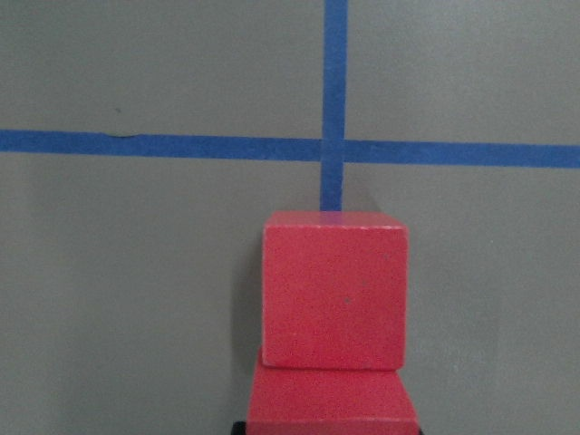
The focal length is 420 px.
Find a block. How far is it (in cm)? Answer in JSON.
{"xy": [335, 265], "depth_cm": 14.3}
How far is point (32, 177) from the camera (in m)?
0.194
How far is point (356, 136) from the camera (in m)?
0.186
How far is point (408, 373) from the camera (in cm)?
19.7
